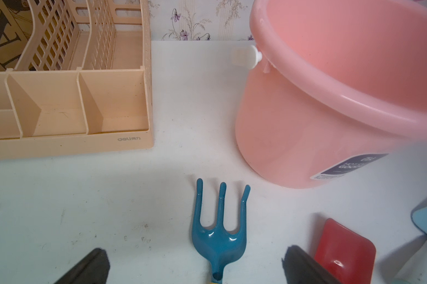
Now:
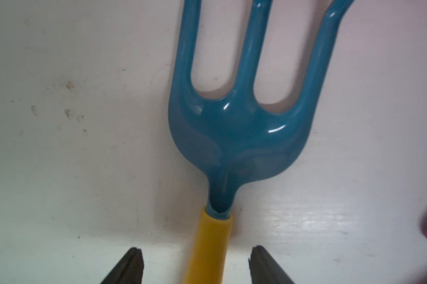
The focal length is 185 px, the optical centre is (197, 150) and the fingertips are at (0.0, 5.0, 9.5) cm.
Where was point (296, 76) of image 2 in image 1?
[237, 220]
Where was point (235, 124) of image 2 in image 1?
[218, 239]
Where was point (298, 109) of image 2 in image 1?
[240, 232]
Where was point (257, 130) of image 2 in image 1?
[227, 241]
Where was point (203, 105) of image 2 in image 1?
[205, 232]
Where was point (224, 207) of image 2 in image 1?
[219, 277]
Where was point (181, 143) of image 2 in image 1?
[198, 249]
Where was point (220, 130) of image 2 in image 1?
[213, 242]
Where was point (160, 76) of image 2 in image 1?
[187, 221]
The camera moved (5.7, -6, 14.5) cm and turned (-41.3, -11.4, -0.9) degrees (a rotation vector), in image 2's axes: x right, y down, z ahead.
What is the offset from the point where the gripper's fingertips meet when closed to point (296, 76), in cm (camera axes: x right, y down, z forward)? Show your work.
In image 1: (237, 220)
Lens distortion: small
Corrected for the turn = (237, 220) rotated by (41.3, 11.4, 0.9) degrees = (279, 81)
Disparity in x = 279 - 296 = -17 px
Pixels from centre = 279 - 197 = 82 px
Depth = (focal length * move right - pixels from centre * move ahead) / disparity = (185 * 5.7 - 82 * 14.5) / (-17) = (1054.5 - 1189) / (-17) = -134.5 / (-17) = 7.9 cm
Right of the camera ≈ 4.2 cm
Down from the camera ≈ -3.0 cm
Offset = (right, down, depth) - fingertips = (4.2, -3.0, 7.9) - (0.0, 5.0, 9.5) = (4.2, -8.0, -1.6) cm
Between the fingers? no
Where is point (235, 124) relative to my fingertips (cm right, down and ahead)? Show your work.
In image 1: (218, 239)
Lens distortion: small, but non-square pixels can throw off triangulation
Depth by eye ≈ 9.1 cm
Right of the camera = (x - centre x) * depth / focal length = (235 - 197) * 9.1 / 185 = 1.9 cm
Down from the camera = (y - centre y) * depth / focal length = (124 - 150) * 9.1 / 185 = -1.3 cm
Offset = (right, down, depth) - fingertips = (1.9, -1.3, 9.1) - (0.0, 5.0, 9.5) = (1.9, -6.3, -0.4) cm
Between the fingers? no
